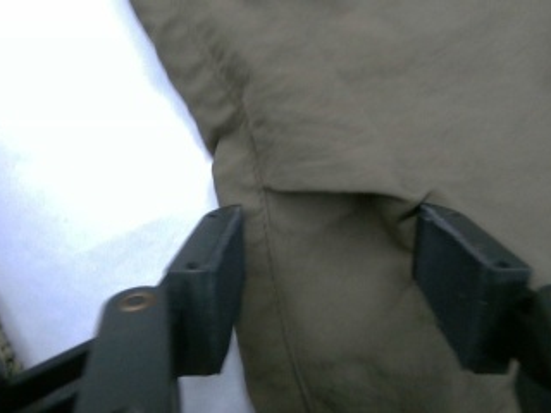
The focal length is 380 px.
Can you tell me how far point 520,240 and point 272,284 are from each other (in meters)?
0.069

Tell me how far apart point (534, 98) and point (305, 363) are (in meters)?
0.105

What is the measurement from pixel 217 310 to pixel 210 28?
0.273ft

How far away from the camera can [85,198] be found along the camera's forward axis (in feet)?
0.389

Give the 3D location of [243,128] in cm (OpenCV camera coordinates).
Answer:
(-0.9, -2.2, 10.5)

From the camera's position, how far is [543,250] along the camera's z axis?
3.86 inches

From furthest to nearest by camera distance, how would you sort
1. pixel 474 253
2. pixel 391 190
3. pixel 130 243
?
pixel 130 243, pixel 391 190, pixel 474 253

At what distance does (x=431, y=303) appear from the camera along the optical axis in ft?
0.276

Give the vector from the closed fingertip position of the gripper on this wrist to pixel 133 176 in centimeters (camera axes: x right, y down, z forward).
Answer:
(-6.1, -1.7, 0.7)

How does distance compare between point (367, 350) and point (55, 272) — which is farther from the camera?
point (55, 272)

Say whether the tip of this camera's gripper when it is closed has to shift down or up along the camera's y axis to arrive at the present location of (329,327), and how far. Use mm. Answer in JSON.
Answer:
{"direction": "down", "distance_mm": 22}

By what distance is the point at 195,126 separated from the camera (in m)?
0.104

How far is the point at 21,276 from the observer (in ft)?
0.375

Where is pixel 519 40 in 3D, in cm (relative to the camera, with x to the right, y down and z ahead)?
(7.9, -5.4, 11.5)

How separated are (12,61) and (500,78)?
0.515 feet

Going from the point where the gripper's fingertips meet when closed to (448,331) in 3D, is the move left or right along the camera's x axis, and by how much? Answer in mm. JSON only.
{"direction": "right", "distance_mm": 19}

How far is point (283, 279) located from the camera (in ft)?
0.312

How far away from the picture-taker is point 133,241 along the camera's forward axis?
116 millimetres

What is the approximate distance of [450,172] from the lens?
0.102 metres

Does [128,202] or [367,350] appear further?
[128,202]

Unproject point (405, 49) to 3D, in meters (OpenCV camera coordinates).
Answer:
(0.041, -0.049, 0.114)

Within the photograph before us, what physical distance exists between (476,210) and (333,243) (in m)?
0.041

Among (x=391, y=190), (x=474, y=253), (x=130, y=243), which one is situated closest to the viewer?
(x=474, y=253)

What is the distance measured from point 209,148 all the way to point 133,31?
0.164ft

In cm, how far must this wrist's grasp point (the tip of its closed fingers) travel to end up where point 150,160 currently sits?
6.1

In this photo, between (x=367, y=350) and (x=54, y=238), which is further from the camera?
(x=54, y=238)

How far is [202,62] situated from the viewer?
10.9 centimetres
